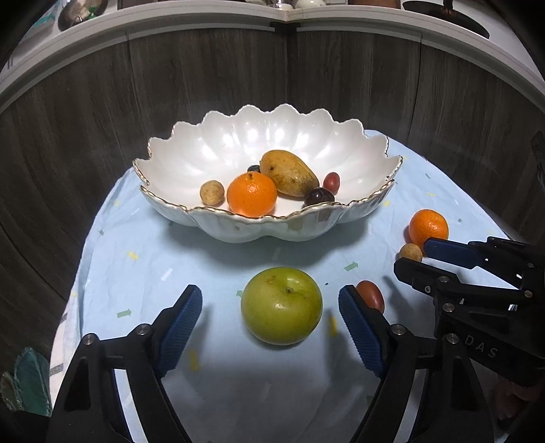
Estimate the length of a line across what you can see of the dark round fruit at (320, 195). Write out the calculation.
True span ≈ 2.6 cm
Edges: (304, 198), (332, 193)
Span in the image = √((332 − 304)² + (198 − 193)²) = 28 px
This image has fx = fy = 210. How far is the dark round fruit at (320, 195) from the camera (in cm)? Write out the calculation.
Distance = focal length × true span / span in the image = 210 × 2.6 / 28 = 19.5 cm
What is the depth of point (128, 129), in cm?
30.5
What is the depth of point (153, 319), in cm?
13.0
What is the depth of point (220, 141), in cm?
28.8
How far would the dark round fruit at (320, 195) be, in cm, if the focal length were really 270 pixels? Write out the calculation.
Distance = focal length × true span / span in the image = 270 × 2.6 / 28 = 25.1 cm
